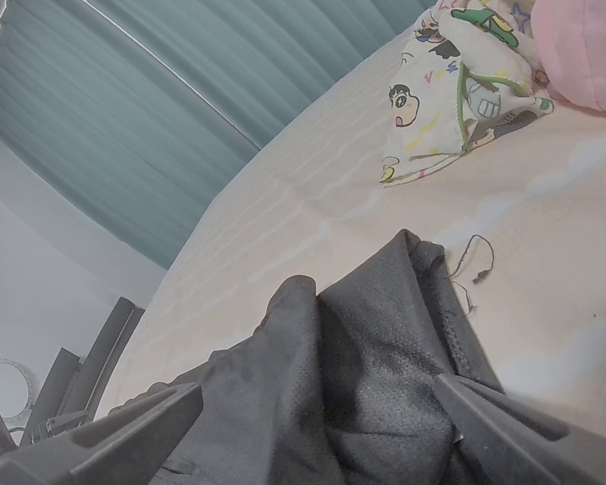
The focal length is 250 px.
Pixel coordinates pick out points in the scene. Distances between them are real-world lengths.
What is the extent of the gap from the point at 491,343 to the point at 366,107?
1.316ft

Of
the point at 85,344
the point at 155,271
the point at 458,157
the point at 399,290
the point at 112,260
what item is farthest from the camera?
the point at 155,271

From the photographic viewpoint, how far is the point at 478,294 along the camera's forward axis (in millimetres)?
91

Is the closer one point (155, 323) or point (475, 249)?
point (475, 249)

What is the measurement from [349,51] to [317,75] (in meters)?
0.22

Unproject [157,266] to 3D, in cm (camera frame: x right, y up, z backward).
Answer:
(-138.8, -20.9, -221.9)

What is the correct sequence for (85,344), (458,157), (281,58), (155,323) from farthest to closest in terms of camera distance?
(85,344) > (281,58) > (155,323) > (458,157)

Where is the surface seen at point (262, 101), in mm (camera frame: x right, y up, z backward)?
(-245, 838, -1406)

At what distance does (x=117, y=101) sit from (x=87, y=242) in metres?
1.24

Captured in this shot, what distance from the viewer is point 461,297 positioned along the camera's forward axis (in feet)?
0.32

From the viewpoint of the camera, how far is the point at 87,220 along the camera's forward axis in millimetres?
1830

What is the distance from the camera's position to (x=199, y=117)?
138.8cm

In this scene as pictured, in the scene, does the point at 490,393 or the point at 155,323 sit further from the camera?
the point at 155,323

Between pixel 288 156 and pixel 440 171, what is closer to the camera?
pixel 440 171

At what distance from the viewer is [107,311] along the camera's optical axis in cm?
178.7

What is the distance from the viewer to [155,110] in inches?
52.32

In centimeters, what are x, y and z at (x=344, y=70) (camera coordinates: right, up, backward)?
(22.6, 96.9, -127.4)

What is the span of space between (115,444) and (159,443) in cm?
1.8

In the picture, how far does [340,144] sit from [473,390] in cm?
33.9

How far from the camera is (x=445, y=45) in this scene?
160 mm

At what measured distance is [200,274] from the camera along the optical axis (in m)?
0.48

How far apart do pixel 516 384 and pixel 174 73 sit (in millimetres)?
1724

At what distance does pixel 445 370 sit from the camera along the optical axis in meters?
0.08
